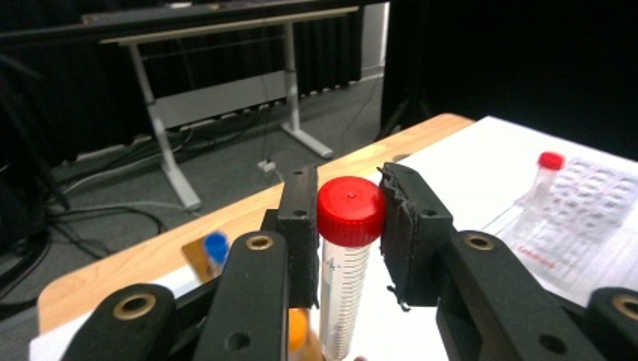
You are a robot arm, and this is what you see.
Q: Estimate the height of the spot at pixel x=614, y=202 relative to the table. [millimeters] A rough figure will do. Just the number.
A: 59
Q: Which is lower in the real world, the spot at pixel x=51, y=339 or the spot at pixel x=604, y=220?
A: spot at pixel x=51, y=339
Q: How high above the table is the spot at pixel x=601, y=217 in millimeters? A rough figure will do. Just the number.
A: 59
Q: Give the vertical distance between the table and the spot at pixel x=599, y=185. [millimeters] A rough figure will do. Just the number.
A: 60
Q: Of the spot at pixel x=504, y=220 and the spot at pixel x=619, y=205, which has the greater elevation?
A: spot at pixel x=619, y=205
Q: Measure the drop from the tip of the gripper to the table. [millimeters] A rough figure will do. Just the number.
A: 215
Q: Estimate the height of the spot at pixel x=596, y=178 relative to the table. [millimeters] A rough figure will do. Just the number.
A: 61
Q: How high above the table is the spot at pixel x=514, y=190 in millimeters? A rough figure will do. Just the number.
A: 0
